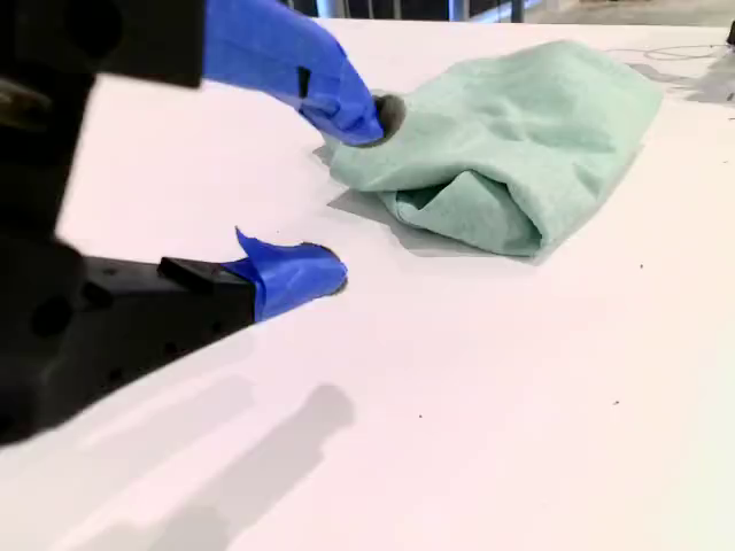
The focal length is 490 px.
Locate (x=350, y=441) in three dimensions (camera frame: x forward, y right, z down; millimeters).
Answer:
(139, -12, 54)

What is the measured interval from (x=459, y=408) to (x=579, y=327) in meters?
0.06

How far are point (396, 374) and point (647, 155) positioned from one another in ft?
0.71

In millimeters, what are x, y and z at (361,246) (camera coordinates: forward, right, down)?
(227, -15, -10)

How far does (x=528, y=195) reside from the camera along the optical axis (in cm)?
19.4

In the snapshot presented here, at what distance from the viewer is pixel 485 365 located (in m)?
0.16

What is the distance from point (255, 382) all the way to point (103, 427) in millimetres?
44

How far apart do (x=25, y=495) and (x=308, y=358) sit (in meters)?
0.08

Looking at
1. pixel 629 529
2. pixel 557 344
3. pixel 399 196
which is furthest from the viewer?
pixel 399 196

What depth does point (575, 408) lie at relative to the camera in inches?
5.66

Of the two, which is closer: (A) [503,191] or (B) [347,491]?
(B) [347,491]

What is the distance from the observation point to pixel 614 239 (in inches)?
8.49

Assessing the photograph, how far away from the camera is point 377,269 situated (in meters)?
0.21

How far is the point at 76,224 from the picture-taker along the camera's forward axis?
0.861 feet

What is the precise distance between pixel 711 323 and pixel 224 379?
162 millimetres

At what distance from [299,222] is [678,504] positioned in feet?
0.64

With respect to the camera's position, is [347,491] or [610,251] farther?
[610,251]

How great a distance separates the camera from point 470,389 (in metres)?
0.15

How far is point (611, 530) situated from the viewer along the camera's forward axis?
0.11 metres

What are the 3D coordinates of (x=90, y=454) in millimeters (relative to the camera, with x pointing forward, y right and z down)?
(142, -85, 58)

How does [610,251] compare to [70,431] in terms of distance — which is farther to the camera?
[610,251]

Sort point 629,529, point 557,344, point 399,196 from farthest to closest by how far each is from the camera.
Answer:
point 399,196, point 557,344, point 629,529

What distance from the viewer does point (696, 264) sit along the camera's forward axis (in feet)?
0.64
